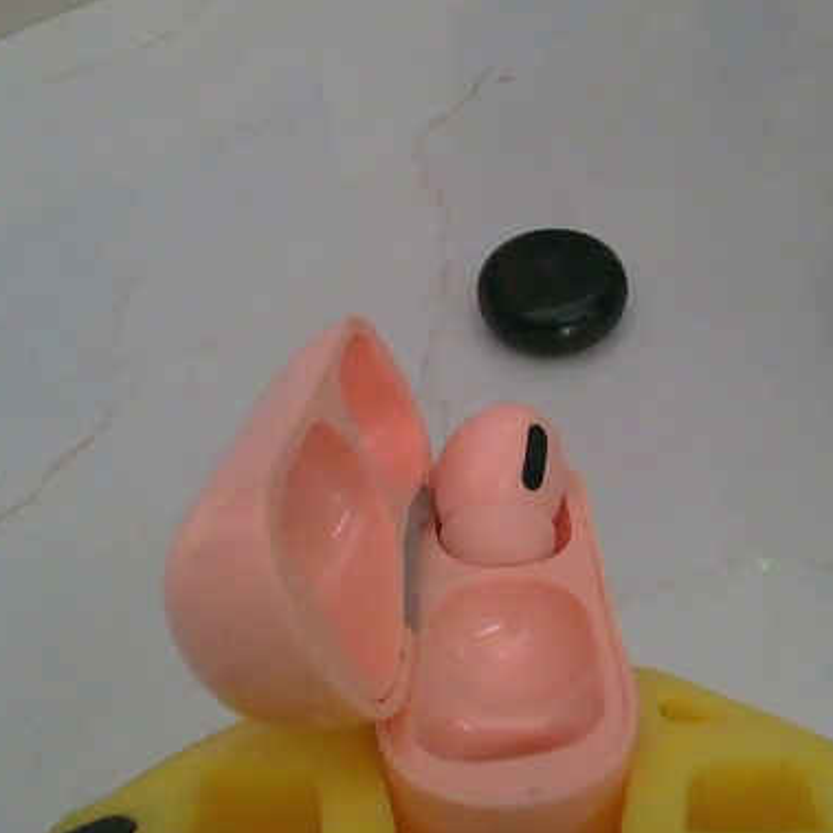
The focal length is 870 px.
Q: Making a collage where they overlap and the real depth order is kept, which of the black round disc or the pink earbud located at [502, 471] goes in front?
A: the pink earbud
Q: Scanning this photo from bottom to top, which of the pink earbud located at [502, 471] or the black round disc do you reach last?
A: the black round disc
Q: Would you advise leaving a bigger empty area for the black round disc than for the pink earbud located at [502, 471] on a desk?
A: yes
Q: If the camera moved only as far as the black round disc is away, would it still fall short of the pink earbud located at [502, 471]?
A: no
Q: Which side of the photo is the black round disc not on, left or right?
A: left
Q: To keep the black round disc in view, which half of the photo should you cover, the left or right?
A: left
